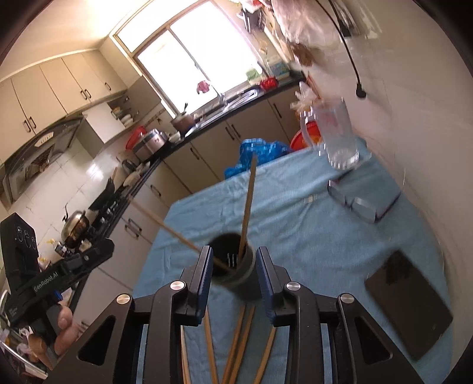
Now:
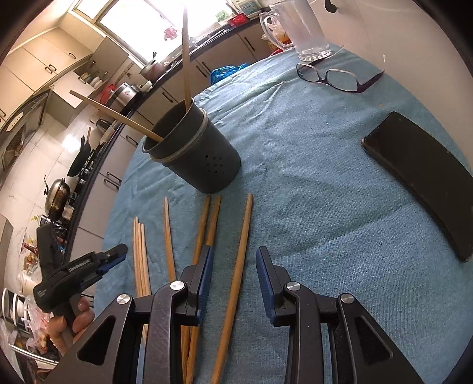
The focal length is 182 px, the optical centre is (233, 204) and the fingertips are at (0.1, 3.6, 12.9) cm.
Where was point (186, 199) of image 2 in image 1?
[225, 299]
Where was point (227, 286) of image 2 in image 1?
[257, 367]
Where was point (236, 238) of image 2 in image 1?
[266, 338]
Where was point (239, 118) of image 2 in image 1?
[273, 233]
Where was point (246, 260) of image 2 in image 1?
[272, 354]
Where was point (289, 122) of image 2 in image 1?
[315, 250]
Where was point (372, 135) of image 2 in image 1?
[373, 275]
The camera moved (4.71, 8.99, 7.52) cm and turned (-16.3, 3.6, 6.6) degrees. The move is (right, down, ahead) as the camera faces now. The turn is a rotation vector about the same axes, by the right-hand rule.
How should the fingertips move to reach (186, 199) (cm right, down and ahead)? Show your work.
Match in image 1: (225, 299)
Lens distortion: too large to triangulate
Estimated depth ≈ 25.9 cm
Right of the camera ≈ -6.8 cm
Down from the camera ≈ -0.6 cm
Offset = (right, down, depth) - fingertips = (-6.8, -0.6, 25.9) - (0.1, 3.6, 12.9) = (-6.9, -4.2, 13.0) cm
Between the fingers? no
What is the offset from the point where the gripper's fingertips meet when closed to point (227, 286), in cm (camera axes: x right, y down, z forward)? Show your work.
Match in image 1: (257, 367)
Lens distortion: too large to triangulate
Estimated depth ≈ 16.3 cm
Right of the camera ≈ -0.6 cm
Down from the camera ≈ 8.0 cm
Offset = (right, down, depth) - fingertips = (-0.6, 8.0, 16.3) - (0.1, 3.6, 12.9) = (-0.7, 4.4, 3.4) cm
Between the fingers? no
